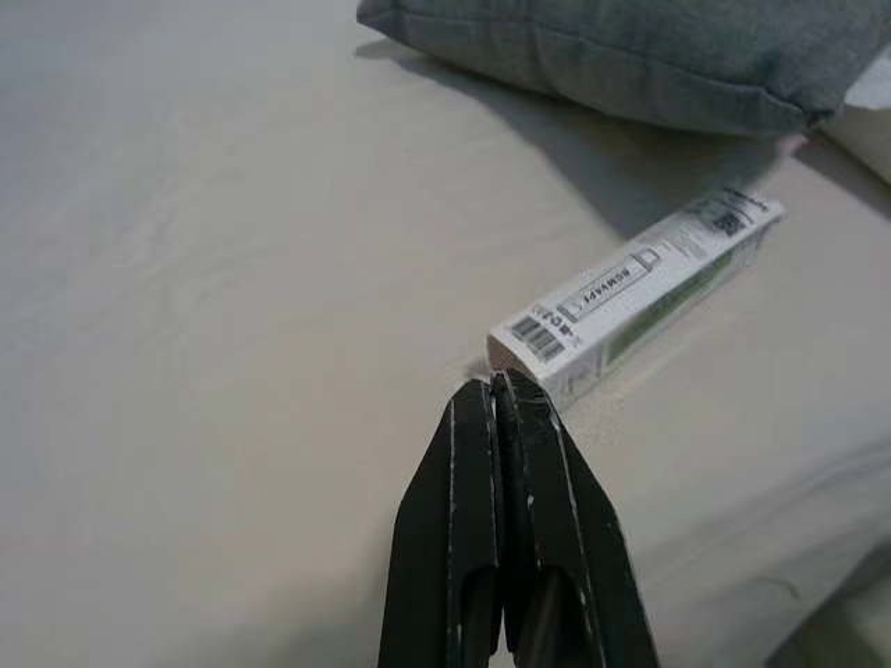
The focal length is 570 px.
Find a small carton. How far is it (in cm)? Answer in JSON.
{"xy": [634, 285], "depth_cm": 23.0}
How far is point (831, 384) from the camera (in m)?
0.235
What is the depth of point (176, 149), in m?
0.415
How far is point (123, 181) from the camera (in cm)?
40.5
